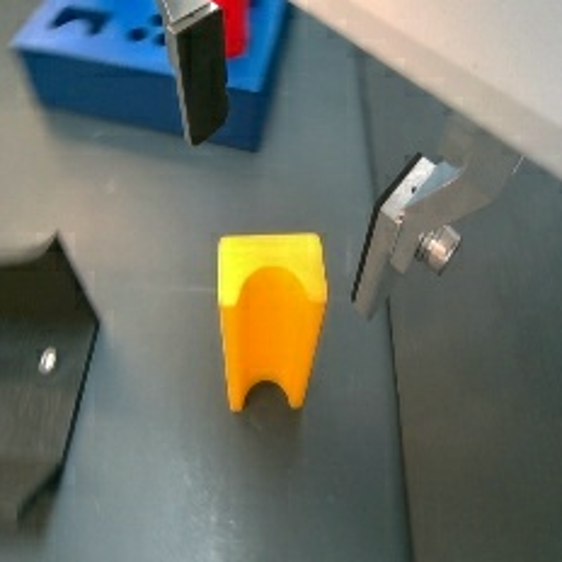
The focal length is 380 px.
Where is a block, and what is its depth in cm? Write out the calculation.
Pixel: (272, 289)
Edges: (222, 323), (321, 320)
Size in pixels = √((321 − 222)² + (323 − 320)²) = 99 px
Physical size ≈ 4.5 cm
Distance = focal length × physical size ÷ size in pixels = 380 × 4.5 ÷ 99 = 17.3 cm
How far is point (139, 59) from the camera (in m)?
0.327
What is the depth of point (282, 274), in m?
0.175
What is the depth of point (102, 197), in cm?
32.3
